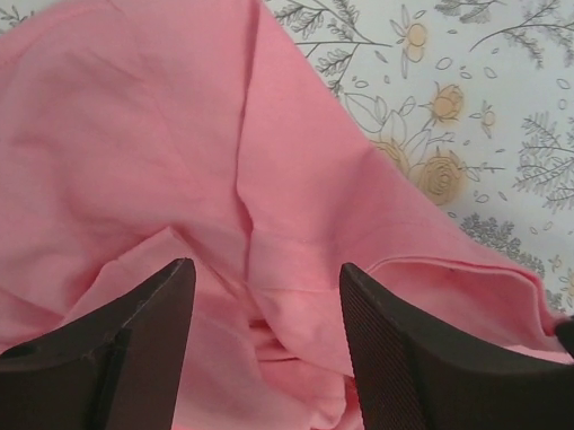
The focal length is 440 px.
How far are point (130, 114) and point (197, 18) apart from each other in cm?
4.6

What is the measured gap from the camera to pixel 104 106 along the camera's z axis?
0.165 metres

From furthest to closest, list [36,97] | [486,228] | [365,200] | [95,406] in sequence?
[486,228], [365,200], [36,97], [95,406]

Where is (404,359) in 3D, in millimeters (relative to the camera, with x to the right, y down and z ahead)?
(21, 26, 81)

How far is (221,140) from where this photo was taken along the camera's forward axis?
0.187 metres

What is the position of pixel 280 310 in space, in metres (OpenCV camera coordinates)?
(-0.003, 0.041, 0.188)

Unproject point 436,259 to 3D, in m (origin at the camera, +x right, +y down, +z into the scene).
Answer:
(0.054, 0.016, 0.160)

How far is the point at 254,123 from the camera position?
0.191 meters

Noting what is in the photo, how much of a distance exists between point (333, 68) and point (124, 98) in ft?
0.302

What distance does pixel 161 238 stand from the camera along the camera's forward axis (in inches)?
6.76

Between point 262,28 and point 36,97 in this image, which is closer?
point 36,97

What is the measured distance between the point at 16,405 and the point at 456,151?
0.231 metres

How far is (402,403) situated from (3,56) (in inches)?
6.51

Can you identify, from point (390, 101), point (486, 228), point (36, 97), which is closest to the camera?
point (36, 97)

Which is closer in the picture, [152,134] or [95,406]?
[95,406]

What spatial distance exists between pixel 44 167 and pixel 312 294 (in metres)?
0.116

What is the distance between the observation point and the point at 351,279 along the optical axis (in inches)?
5.19

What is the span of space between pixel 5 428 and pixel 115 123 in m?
0.137

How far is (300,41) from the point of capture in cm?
19.2

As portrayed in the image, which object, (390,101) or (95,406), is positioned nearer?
(95,406)

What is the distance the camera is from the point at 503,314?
0.551ft

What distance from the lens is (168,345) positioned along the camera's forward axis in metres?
0.115

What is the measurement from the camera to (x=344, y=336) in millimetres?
196
